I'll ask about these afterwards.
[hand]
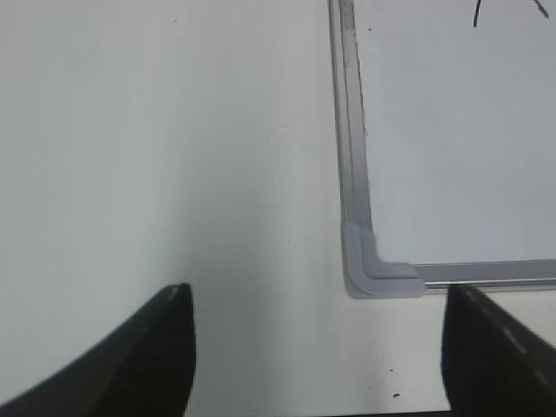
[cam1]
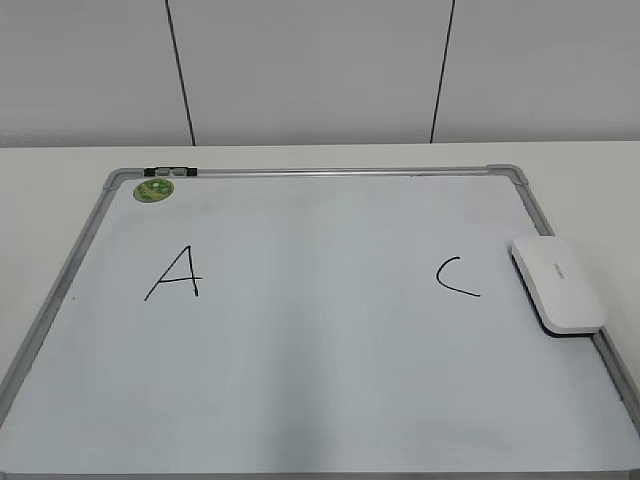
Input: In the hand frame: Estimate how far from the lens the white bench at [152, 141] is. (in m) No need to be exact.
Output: Somewhere near 0.38 m.
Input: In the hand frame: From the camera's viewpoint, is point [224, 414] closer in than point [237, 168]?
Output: Yes.
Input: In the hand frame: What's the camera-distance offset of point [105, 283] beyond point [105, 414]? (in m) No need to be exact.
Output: Roughly 0.27 m farther from the camera.
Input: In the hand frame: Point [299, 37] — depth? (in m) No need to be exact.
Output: Point [299, 37] sits about 0.40 m away.
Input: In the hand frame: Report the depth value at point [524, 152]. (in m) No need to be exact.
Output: Roughly 0.35 m.
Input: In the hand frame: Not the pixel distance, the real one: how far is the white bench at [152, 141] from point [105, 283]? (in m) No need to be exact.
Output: Roughly 0.11 m.
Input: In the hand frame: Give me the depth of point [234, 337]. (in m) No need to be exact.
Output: Somewhere near 0.33 m.
